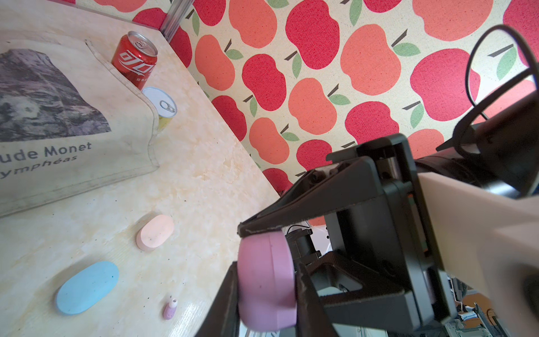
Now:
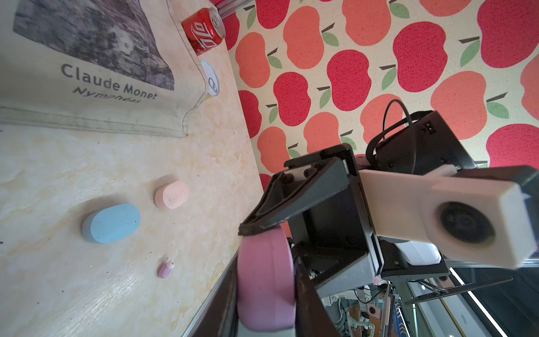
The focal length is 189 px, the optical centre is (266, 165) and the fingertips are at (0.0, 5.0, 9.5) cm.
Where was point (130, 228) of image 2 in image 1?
[108, 285]
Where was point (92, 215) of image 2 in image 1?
[59, 289]
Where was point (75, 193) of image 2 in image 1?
[39, 273]
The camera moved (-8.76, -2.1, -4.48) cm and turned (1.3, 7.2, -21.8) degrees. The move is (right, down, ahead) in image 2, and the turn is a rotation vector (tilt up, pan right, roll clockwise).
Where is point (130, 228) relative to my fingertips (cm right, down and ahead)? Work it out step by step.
Same point in image 1: (108, 285)
Lens distortion: small
Corrected for the turn = (108, 285) rotated by (-1.3, -7.2, 21.8) degrees = (19, 226)
Disparity in x = 19 - 130 = -111 px
Pixels from centre = 19 - 266 = -247 px
Depth = (focal length * move right - pixels from centre * move ahead) / disparity = (189 * (-8.76) - (-247) * (-4.48)) / (-111) = (-1655.64 - 1106.56) / (-111) = -2762.2 / (-111) = 24.9 cm
Right of the camera: about -17.9 cm
Down from the camera: about 7.9 cm
Offset = (right, down, depth) - fingertips = (-17.9, 7.9, 24.9) - (0.0, 5.0, 9.5) = (-17.9, 2.9, 15.4) cm
If I closed now, would that point be between the fingertips? no
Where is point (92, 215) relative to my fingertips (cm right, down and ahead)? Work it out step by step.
Same point in image 1: (59, 289)
Lens distortion: small
Corrected for the turn = (59, 289) rotated by (-1.3, -7.2, 21.8) degrees = (-47, 210)
Disparity in x = -47 - 92 = -139 px
Pixels from centre = -47 - 266 = -313 px
Depth = (focal length * move right - pixels from centre * move ahead) / disparity = (189 * (-8.76) - (-313) * (-4.48)) / (-139) = (-1655.64 - 1402.24) / (-139) = -3057.88 / (-139) = 22.0 cm
Right of the camera: about -20.3 cm
Down from the camera: about 5.5 cm
Offset = (right, down, depth) - fingertips = (-20.3, 5.5, 22.0) - (0.0, 5.0, 9.5) = (-20.3, 0.5, 12.5) cm
If I closed now, would that point be between the fingertips? no
